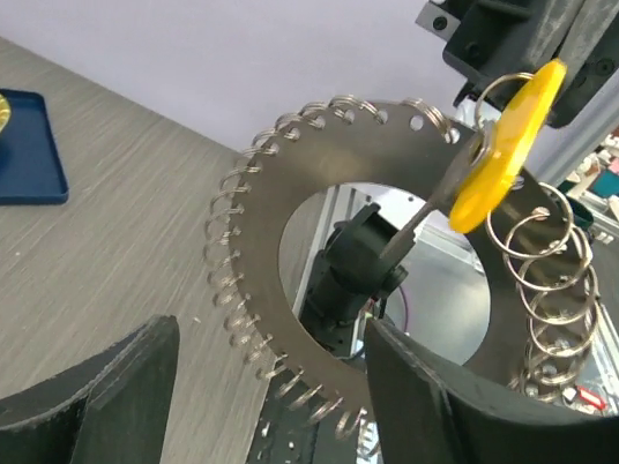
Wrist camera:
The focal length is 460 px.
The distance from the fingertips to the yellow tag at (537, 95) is 99 millimeters.
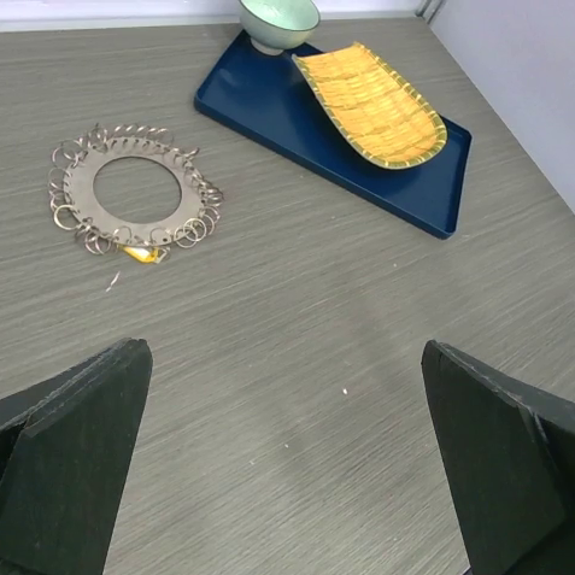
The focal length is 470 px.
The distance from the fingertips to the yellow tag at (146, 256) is 331 millimeters.
